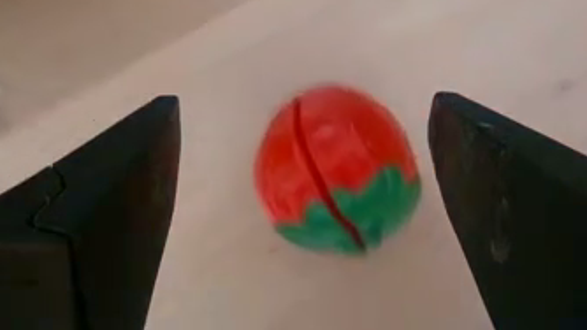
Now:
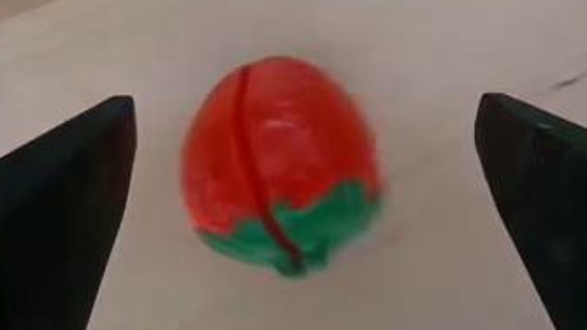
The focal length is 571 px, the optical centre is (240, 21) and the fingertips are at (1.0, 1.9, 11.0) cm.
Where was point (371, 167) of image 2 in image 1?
[406, 158]
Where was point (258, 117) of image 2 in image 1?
[313, 129]
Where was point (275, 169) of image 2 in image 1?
[330, 166]
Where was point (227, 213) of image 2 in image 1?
[297, 206]
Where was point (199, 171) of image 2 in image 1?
[271, 176]
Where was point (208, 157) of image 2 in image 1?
[277, 165]
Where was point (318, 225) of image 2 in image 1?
[370, 208]
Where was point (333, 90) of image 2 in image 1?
[369, 103]
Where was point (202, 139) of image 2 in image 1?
[271, 152]
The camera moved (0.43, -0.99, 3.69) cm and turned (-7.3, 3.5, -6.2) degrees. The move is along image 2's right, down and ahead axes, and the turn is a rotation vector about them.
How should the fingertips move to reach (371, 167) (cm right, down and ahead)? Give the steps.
In image 1: (406, 158)
Lens distortion: small
With the camera's turn undone = (406, 158) rotated by (7.3, -3.5, 6.2) degrees = (354, 96)
Disparity in y = 96 - 167 = -71 px
Pixels from centre = 96 - 21 = 75 px
Depth = (focal length · move down - pixels from centre · move ahead) / disparity = (571 · (-0.99) - 75 · 3.69) / (-71) = (-565.29 - 276.75) / (-71) = -842.04 / (-71) = 11.9 cm
Right of the camera = (x - centre x) · depth / focal length = (371 - 240) · 11.9 / 571 = 2.7 cm
Down from the camera = (y - centre y) · depth / focal length = (167 - 21) · 11.9 / 571 = 3.0 cm
Offset = (right, down, depth) - fingertips = (2.7, 3.0, 11.9) - (1.0, 1.9, 11.0) = (1.7, 1.1, 0.9) cm
Is that point where the fingertips would close? maybe
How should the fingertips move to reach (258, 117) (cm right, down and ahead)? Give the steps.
In image 1: (313, 129)
Lens distortion: small
With the camera's turn undone = (313, 129) rotated by (7.3, -3.5, 6.2) degrees = (269, 60)
Disparity in y = 60 - 117 = -57 px
Pixels from centre = 60 - 21 = 39 px
Depth = (focal length · move down - pixels from centre · move ahead) / disparity = (571 · (-0.99) - 39 · 3.69) / (-57) = (-565.29 - 143.91) / (-57) = -709.2 / (-57) = 12.4 cm
Right of the camera = (x - centre x) · depth / focal length = (258 - 240) · 12.4 / 571 = 0.4 cm
Down from the camera = (y - centre y) · depth / focal length = (117 - 21) · 12.4 / 571 = 2.1 cm
Offset = (right, down, depth) - fingertips = (0.4, 2.1, 12.4) - (1.0, 1.9, 11.0) = (-0.6, 0.2, 1.4) cm
Is that point where the fingertips would close? maybe
